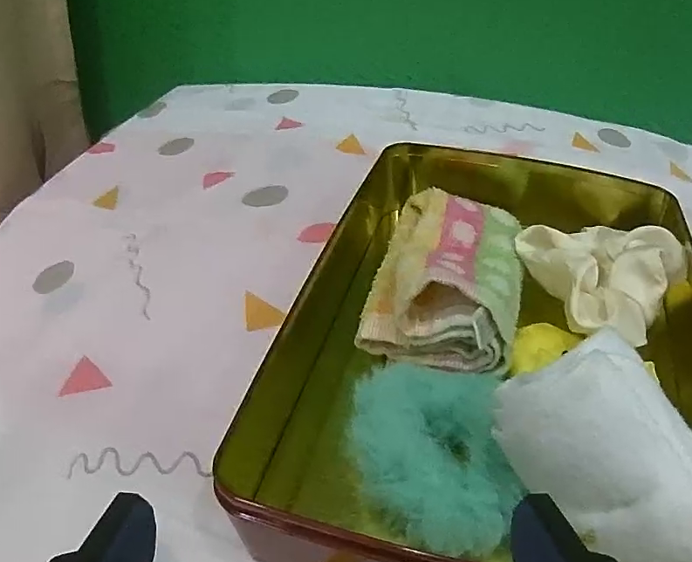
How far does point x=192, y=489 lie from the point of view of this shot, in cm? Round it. Close to 20 centimetres.
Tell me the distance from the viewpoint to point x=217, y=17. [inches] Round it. Approximately 21 inches.
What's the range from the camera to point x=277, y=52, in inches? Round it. About 21 inches.
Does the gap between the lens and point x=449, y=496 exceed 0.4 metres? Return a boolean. false
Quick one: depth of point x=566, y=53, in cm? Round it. It's roughly 43 centimetres from the lens.
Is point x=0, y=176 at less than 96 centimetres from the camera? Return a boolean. true
